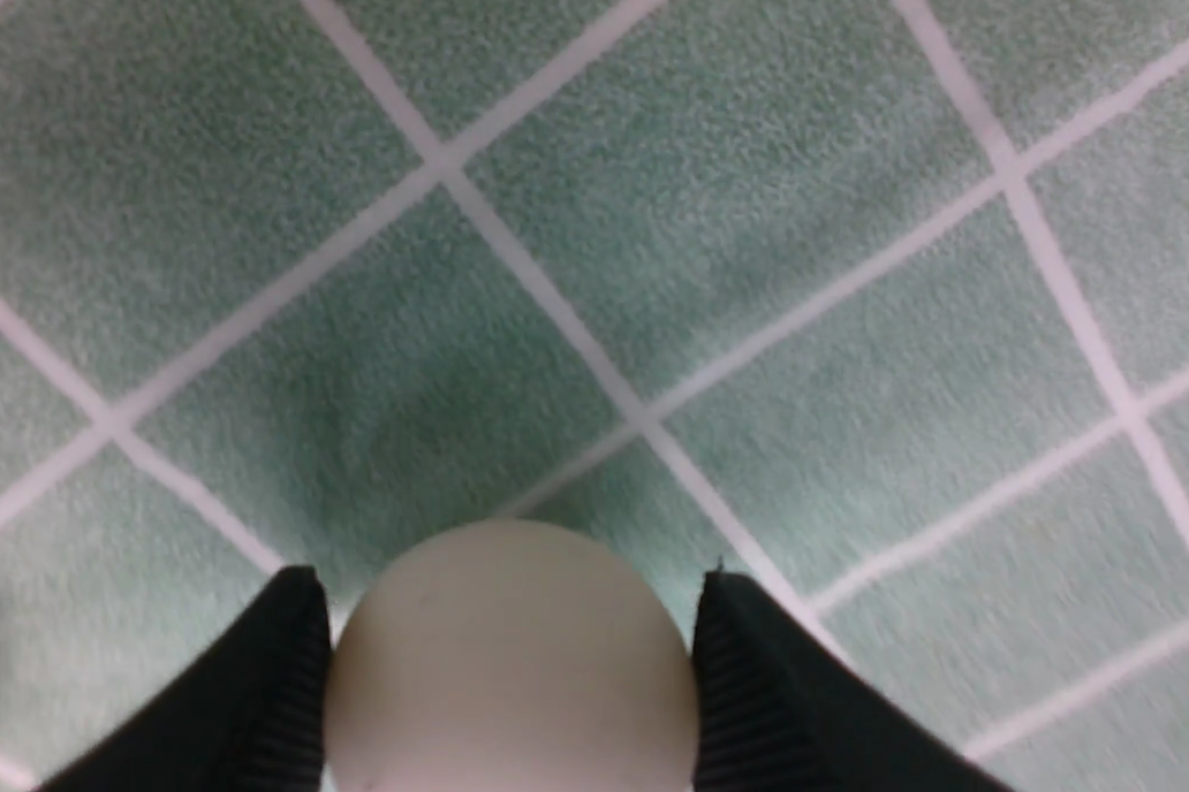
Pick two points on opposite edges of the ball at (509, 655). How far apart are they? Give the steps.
Physical size ≈ 3.6 cm
Edges: (335, 655), (688, 655)
Size in pixels = 688 - 335 = 353 px
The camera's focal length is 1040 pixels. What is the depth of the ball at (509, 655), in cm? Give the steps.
Depth = focal length × physical size / size in pixels = 1040 × 3.6 / 353 = 10.6 cm
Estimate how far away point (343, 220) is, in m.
0.109
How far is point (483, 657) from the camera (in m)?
0.098
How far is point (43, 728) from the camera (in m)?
0.129
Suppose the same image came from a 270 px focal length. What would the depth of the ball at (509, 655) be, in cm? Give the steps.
Depth = focal length × physical size / size in pixels = 270 × 3.6 / 353 = 2.8 cm
